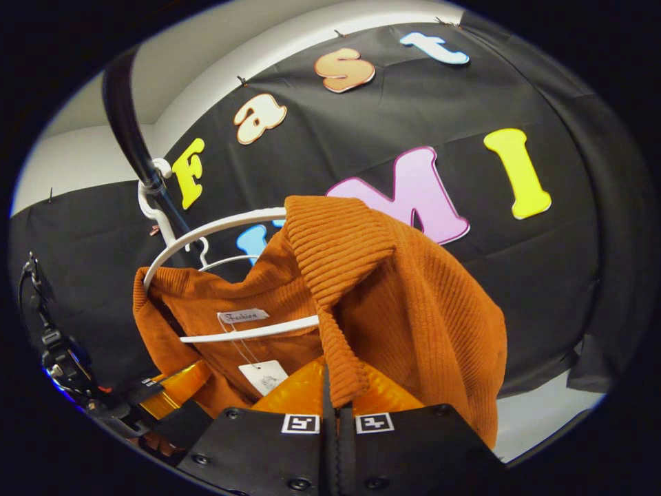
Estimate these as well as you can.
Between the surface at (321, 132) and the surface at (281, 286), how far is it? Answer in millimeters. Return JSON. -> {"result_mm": 667}
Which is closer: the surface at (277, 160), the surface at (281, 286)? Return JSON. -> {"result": "surface at (281, 286)"}
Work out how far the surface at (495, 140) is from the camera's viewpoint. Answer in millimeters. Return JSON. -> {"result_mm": 437}
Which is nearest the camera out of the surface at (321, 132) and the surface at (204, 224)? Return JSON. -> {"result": "surface at (321, 132)"}
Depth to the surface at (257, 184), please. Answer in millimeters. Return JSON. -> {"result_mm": 742}
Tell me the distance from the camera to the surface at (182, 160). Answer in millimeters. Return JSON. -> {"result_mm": 832}
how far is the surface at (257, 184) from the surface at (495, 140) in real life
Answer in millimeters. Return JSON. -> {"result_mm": 817}
